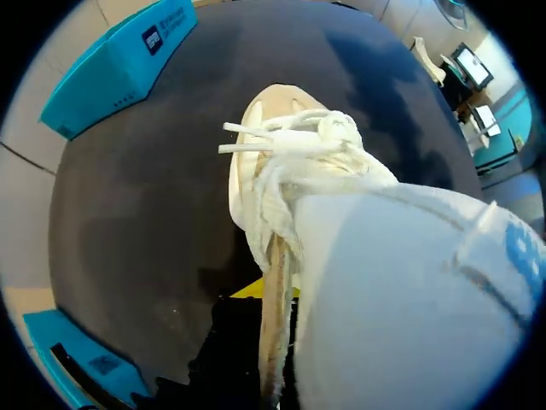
deeper object, point <196, 313> vs point <179, 109>	Point <179, 109>.
further back: point <132, 228> or point <308, 87>	Point <308, 87>.
depth of point <178, 196>	0.171m.
point <232, 237> or point <240, 105> farther away	Point <240, 105>.
